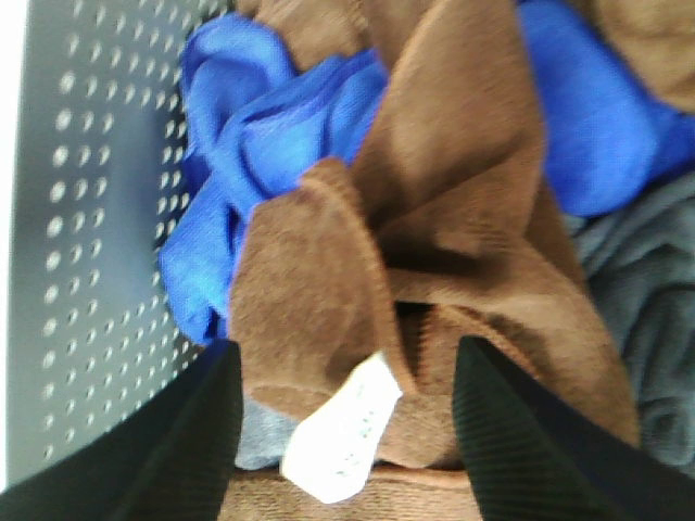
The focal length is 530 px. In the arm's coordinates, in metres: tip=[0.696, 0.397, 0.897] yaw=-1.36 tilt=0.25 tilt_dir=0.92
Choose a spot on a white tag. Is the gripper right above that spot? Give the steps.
White tag: pixel (346, 429)
Where the gripper would land: (349, 364)
Offset right in the image ≈ 0.000 m
Offset up in the image ≈ -0.014 m
Image right, in the arm's axes = (cos(yaw), sin(yaw)) = (cos(-1.36), sin(-1.36)) = (0.209, -0.978)
Image up, in the arm's axes = (-sin(yaw), cos(yaw)) = (0.978, 0.209)
Move = offset right × image right + offset up × image up = 0.000 × (0.209, -0.978) + (-0.014) × (0.978, 0.209) = (-0.014, -0.003) m
New position = tip + move = (0.696, 0.397) + (-0.014, -0.003) = (0.682, 0.394) m
Length of the move = √((-0.014)² + (-0.003)²) = 0.014 m
Lined up (within 0.02 m)? 0.014 < 0.02, so yes
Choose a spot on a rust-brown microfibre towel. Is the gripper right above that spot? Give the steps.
Rust-brown microfibre towel: pixel (456, 217)
Where the gripper would land: (349, 364)
Offset right in the image ≈ 0.025 m
Offset up in the image ≈ 0.031 m
Image right, in the arm's axes = (cos(yaw), sin(yaw)) = (cos(-1.36), sin(-1.36)) = (0.209, -0.978)
Image up, in the arm's axes = (-sin(yaw), cos(yaw)) = (0.978, 0.209)
Move = offset right × image right + offset up × image up = 0.025 × (0.209, -0.978) + 0.031 × (0.978, 0.209) = (0.036, -0.018) m
New position = tip + move = (0.696, 0.397) + (0.036, -0.018) = (0.732, 0.379) m
Length of the move = √(0.036² + (-0.018)²) = 0.040 m
Lined up (within 0.02 m)? 0.040 ≥ 0.02, so no
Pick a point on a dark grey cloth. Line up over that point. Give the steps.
Dark grey cloth: pixel (642, 304)
Where the gripper would land: (349, 364)
Offset right in the image ≈ 0.095 m
Offset up in the image ≈ -0.004 m
Image right, in the arm's axes = (cos(yaw), sin(yaw)) = (cos(-1.36), sin(-1.36)) = (0.209, -0.978)
Image up, in the arm's axes = (-sin(yaw), cos(yaw)) = (0.978, 0.209)
Move = offset right × image right + offset up × image up = 0.095 × (0.209, -0.978) + (-0.004) × (0.978, 0.209) = (0.016, -0.094) m
New position = tip + move = (0.696, 0.397) + (0.016, -0.094) = (0.712, 0.303) m
Length of the move = √(0.016² + (-0.094)²) = 0.095 m
Lined up already (within 0.02 m)? 0.095 ≥ 0.02, so no
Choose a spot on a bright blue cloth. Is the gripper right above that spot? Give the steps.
Bright blue cloth: pixel (272, 121)
Where the gripper would land: (349, 364)
Offset right in the image ≈ -0.035 m
Offset up in the image ≈ 0.059 m
Image right, in the arm's axes = (cos(yaw), sin(yaw)) = (cos(-1.36), sin(-1.36)) = (0.209, -0.978)
Image up, in the arm's axes = (-sin(yaw), cos(yaw)) = (0.978, 0.209)
Move = offset right × image right + offset up × image up = -0.035 × (0.209, -0.978) + 0.059 × (0.978, 0.209) = (0.050, 0.047) m
New position = tip + move = (0.696, 0.397) + (0.050, 0.047) = (0.746, 0.444) m
Length of the move = √(0.050² + 0.047²) = 0.069 m
Lined up (within 0.02 m)? 0.069 ≥ 0.02, so no
